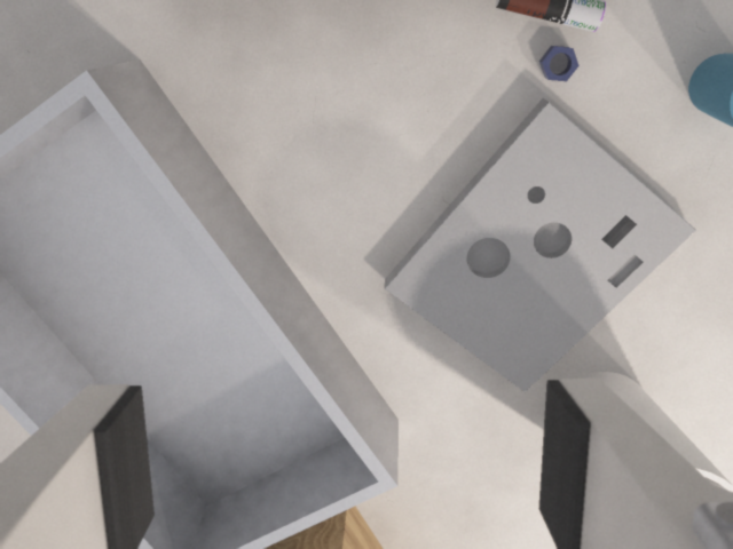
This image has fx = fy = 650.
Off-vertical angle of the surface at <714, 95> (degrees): 3 degrees
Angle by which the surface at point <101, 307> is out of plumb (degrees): 90 degrees
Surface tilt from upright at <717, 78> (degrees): 3 degrees
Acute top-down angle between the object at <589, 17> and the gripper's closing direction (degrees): 13 degrees
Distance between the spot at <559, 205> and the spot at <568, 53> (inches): 3 inches
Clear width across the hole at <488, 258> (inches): 1 inch
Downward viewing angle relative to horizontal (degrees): 67 degrees
